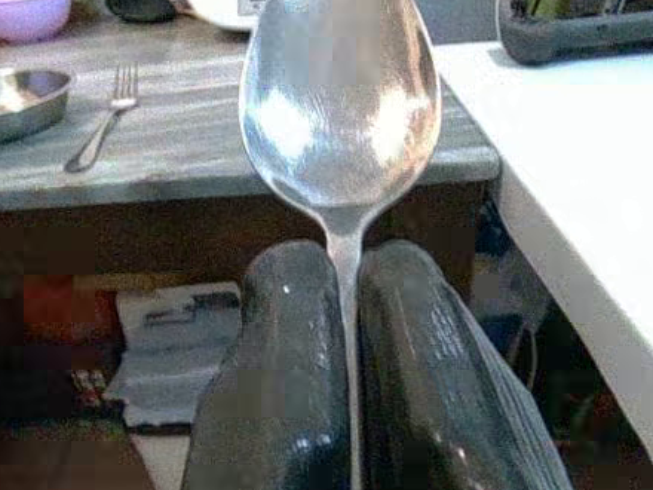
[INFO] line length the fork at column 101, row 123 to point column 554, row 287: 0.361 m
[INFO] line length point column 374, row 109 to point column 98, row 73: 0.586 m
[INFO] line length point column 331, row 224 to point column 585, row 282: 0.199 m
